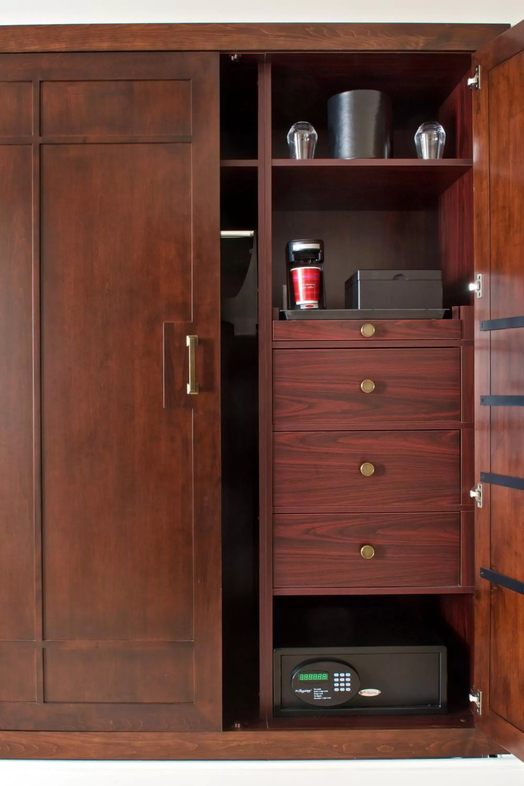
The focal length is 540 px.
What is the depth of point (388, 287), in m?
1.499
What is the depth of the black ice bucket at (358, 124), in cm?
147.5
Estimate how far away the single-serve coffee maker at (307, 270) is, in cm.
152.2
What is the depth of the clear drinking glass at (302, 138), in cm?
148.2
